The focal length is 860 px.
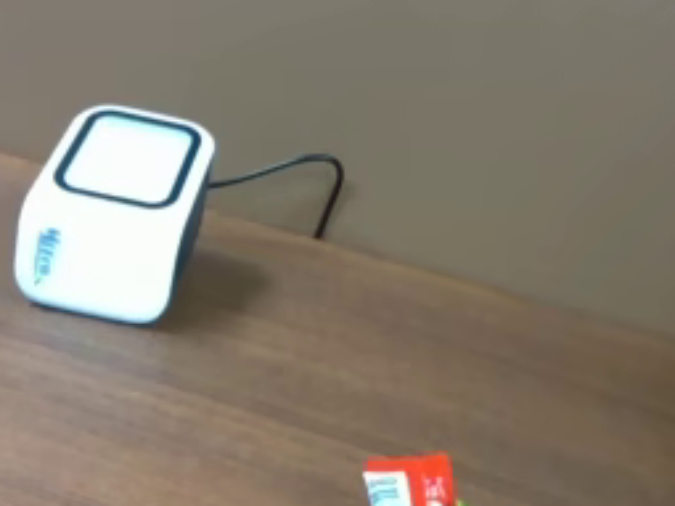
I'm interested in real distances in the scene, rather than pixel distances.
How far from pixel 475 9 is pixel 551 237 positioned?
0.168 m

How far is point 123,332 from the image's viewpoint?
1.581 feet

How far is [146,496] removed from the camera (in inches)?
14.53

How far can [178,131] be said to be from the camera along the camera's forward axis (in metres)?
0.538

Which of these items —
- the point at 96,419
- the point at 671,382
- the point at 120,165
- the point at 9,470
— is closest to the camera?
the point at 9,470

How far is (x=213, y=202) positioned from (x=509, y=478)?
334 mm

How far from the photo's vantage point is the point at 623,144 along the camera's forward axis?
57.4 centimetres

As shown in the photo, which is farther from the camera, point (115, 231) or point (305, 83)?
point (305, 83)

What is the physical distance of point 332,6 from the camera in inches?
22.99

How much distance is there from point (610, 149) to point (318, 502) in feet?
1.073

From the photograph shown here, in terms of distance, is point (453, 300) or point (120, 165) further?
point (453, 300)

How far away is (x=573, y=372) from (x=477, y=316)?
0.077 meters

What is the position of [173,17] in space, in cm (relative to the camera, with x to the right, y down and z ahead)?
(-11.5, -16.6, 61.4)

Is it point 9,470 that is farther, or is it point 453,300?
point 453,300

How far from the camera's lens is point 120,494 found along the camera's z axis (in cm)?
36.6

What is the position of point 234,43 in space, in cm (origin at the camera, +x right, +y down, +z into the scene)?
(-7.2, -14.7, 61.1)

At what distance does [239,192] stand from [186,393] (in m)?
0.245

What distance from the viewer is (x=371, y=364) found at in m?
0.503

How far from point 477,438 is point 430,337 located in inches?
3.97

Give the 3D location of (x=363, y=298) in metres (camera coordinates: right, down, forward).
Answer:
(0.018, 0.030, 0.578)

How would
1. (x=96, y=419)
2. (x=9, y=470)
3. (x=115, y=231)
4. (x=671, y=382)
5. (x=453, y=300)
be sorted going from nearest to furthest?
(x=9, y=470)
(x=96, y=419)
(x=115, y=231)
(x=671, y=382)
(x=453, y=300)

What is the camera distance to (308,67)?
605 mm

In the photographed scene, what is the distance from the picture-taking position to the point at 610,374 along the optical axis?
1.794ft
